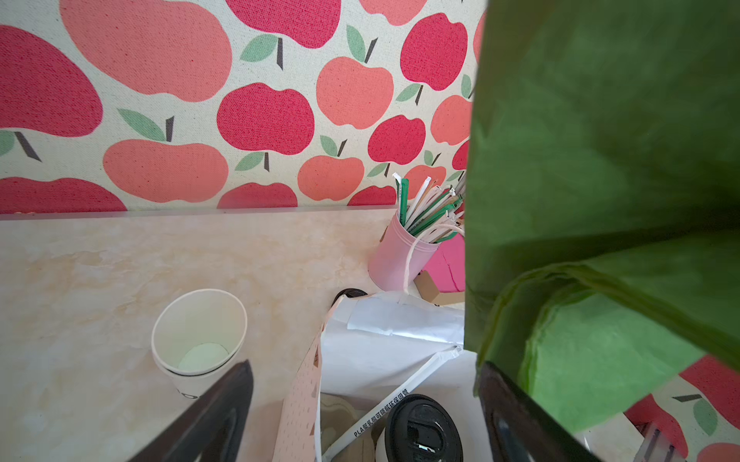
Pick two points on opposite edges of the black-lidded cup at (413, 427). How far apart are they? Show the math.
Real size ≈ 8.1 cm
Edge pixels: (384, 427), (456, 427)
Size in pixels = 456 - 384 = 72 px
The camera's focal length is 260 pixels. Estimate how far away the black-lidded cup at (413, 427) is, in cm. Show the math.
Distance = focal length · real size / size in pixels = 260 · 8.1 / 72 = 29.2 cm
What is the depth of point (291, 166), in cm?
56.7
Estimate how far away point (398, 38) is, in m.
0.494
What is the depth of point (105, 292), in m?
0.379
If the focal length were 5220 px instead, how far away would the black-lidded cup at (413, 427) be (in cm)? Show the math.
Distance = focal length · real size / size in pixels = 5220 · 8.1 / 72 = 587.2 cm
